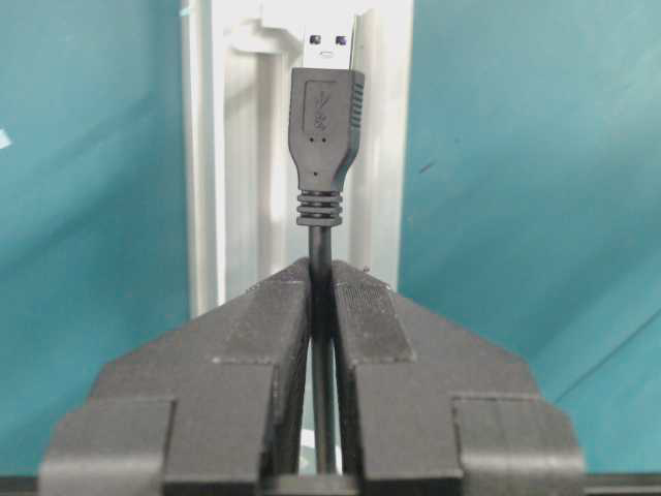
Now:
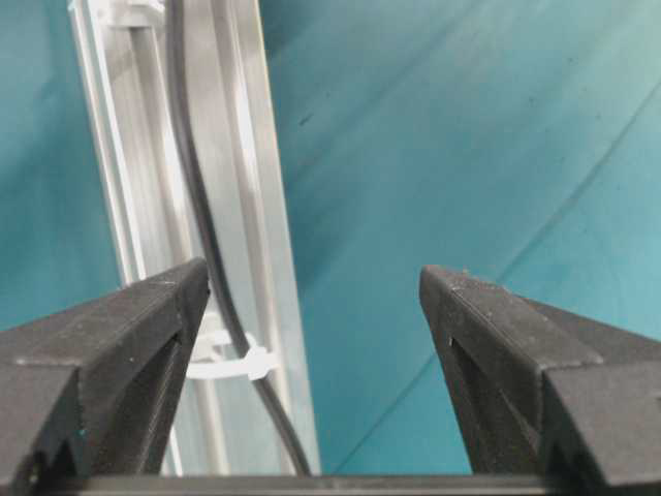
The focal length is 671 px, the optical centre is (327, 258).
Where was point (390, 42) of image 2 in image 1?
[537, 85]
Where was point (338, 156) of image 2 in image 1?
[455, 212]
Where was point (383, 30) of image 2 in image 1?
[531, 70]
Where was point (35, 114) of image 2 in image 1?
[123, 137]
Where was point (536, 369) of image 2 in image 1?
on the gripper
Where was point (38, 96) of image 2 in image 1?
[130, 116]
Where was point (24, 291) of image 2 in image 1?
[80, 344]
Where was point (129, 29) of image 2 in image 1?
[256, 55]
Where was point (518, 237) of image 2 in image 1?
[629, 316]
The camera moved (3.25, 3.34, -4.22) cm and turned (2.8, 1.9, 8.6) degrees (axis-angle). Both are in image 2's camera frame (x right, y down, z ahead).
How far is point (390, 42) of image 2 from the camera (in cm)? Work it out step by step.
Match in image 1: (537, 85)
Lens distortion: small
With the camera's turn undone = (537, 85) rotated by (-2.8, -1.9, -8.6) degrees = (485, 94)
Shift in x = 485 - 390 = 95 px
Pixels from centre = 485 - 327 = 158 px
Depth = (focal length * move right - pixels from centre * move ahead) / shift = (671 * 3.25 - 158 * (-4.22)) / 95 = (2180.75 - (-666.76)) / 95 = 2847.51 / 95 = 30.0 cm
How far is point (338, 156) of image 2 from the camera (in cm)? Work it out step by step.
Match in image 1: (455, 212)
Lens distortion: small
With the camera's turn undone = (455, 212) rotated by (-2.8, -1.9, -8.6) degrees = (426, 228)
Shift in x = 426 - 338 = 88 px
Pixels from centre = 426 - 327 = 99 px
Depth = (focal length * move right - pixels from centre * move ahead) / shift = (671 * 3.25 - 99 * (-4.22)) / 88 = (2180.75 - (-417.78)) / 88 = 2598.53 / 88 = 29.5 cm
